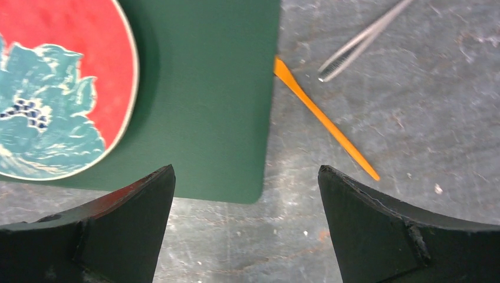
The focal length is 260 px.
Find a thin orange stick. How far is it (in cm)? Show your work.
Pixel: (282, 72)
Edges: (274, 62), (368, 173)
Size in the image = √((368 − 274)² + (173 − 62)²) = 145 px
Physical size ≈ 14.6 cm
Distance from the camera = focal length × physical size / size in the image = 260 × 14.6 / 145 = 26.2 cm
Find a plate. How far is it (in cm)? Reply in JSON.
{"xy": [70, 64], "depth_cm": 24.4}
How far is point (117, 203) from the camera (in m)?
0.089
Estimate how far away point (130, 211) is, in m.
0.093
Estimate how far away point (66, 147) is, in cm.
25.3
